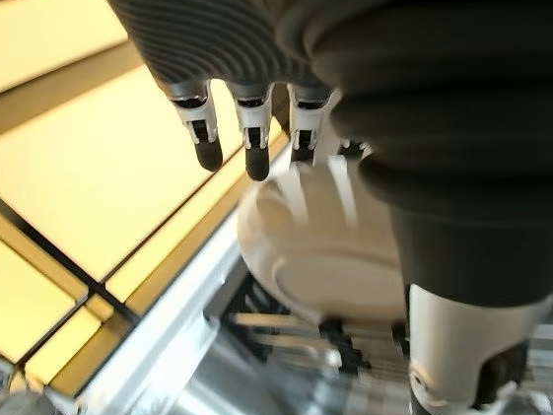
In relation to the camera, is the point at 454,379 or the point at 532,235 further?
the point at 454,379

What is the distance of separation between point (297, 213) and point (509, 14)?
6.87 inches

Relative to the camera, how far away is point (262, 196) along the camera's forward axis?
23.1 cm

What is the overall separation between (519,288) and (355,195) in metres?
0.14

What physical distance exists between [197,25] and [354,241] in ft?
0.55

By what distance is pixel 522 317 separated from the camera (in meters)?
0.07

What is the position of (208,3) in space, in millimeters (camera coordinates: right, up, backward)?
(-14, 41, -65)

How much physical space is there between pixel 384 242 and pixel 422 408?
0.353ft

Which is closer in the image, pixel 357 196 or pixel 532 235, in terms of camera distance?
pixel 532 235

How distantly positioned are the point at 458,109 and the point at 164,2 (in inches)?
2.40

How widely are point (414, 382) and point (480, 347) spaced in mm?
33

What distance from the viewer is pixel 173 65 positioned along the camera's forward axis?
0.08m

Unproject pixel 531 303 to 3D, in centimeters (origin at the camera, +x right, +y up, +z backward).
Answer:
(5.7, -2.2, -7.0)

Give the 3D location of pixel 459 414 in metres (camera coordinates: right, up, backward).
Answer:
(0.060, -0.068, -0.098)

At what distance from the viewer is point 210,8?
2.60 inches

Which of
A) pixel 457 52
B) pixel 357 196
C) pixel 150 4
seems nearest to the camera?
pixel 457 52

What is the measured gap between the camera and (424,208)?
0.209 feet

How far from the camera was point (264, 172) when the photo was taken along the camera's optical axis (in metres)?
0.17

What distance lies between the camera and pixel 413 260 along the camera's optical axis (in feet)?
0.25

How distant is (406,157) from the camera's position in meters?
0.06

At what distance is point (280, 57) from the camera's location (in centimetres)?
7.6

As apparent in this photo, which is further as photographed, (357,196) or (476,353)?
(357,196)

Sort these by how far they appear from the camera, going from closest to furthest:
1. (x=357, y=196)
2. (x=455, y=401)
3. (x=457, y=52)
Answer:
1. (x=457, y=52)
2. (x=455, y=401)
3. (x=357, y=196)
